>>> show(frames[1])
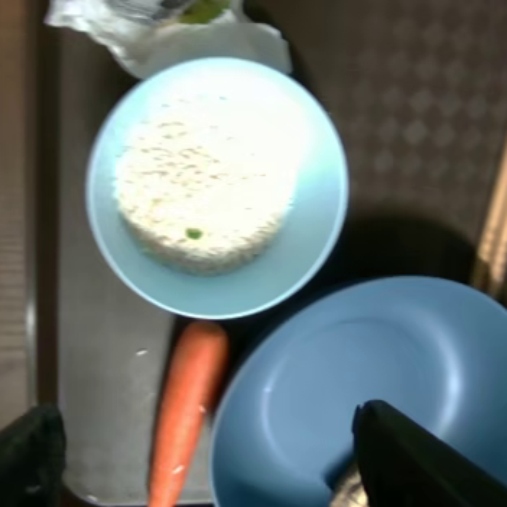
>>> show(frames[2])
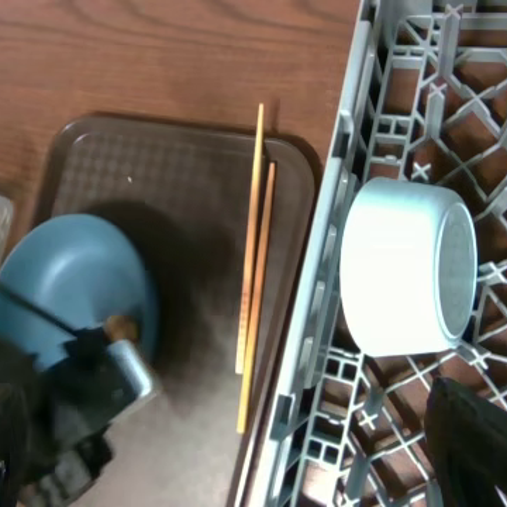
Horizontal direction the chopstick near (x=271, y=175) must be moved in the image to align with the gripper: left.
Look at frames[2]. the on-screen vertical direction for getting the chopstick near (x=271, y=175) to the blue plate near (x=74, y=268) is down
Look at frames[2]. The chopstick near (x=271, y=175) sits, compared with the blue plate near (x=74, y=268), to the right in the photo.
